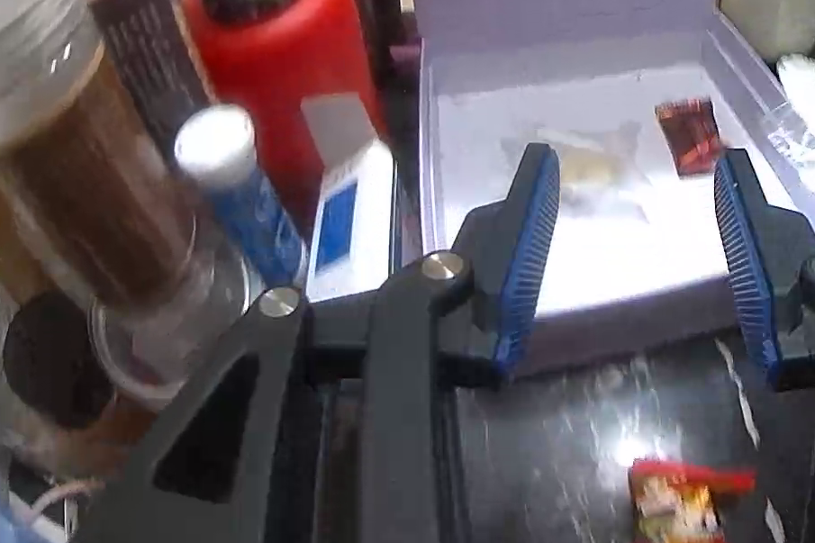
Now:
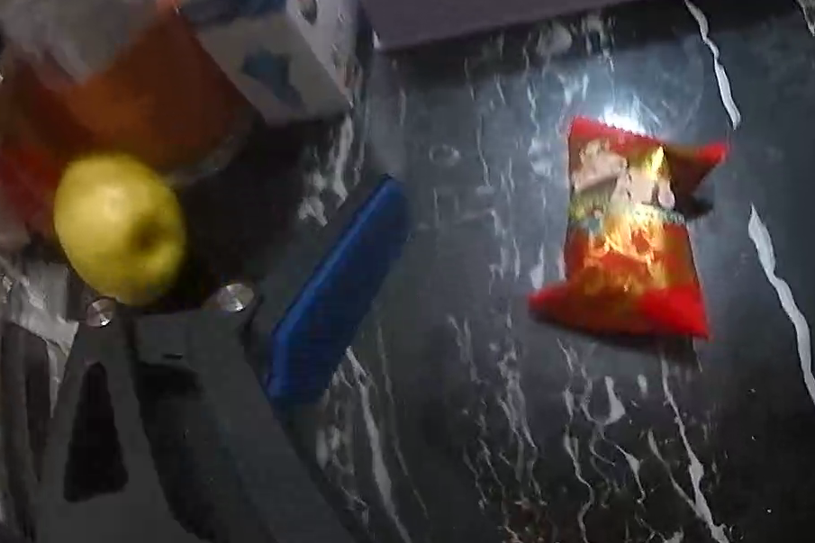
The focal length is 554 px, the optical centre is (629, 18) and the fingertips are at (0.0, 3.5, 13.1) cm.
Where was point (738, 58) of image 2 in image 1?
[756, 388]
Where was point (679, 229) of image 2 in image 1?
[720, 540]
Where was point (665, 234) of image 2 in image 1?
out of view
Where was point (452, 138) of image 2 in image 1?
[532, 461]
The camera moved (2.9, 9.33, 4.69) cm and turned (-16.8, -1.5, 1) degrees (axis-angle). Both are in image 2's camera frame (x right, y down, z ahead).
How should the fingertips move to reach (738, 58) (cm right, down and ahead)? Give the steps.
Same point in image 1: (756, 388)
Lens distortion: too large to triangulate
Depth by eye ~ 21.7 cm
Right of the camera = (x - centre x) * depth / focal length = (738 - 629) * 21.7 / 554 = 4.3 cm
Down from the camera = (y - centre y) * depth / focal length = (58 - 18) * 21.7 / 554 = 1.6 cm
From the fingertips = (right, down, depth) - fingertips = (4.3, 1.6, 21.7) - (0.0, 3.5, 13.1) = (4.3, -1.9, 8.6) cm
Between the fingers? no
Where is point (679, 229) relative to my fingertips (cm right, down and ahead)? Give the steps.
Same point in image 1: (720, 540)
Lens distortion: too large to triangulate
Depth by eye ~ 14.5 cm
Right of the camera ~ 1.4 cm
Down from the camera ~ 5.8 cm
From the fingertips = (right, down, depth) - fingertips = (1.4, 5.8, 14.5) - (0.0, 3.5, 13.1) = (1.4, 2.3, 1.4) cm
Between the fingers? no
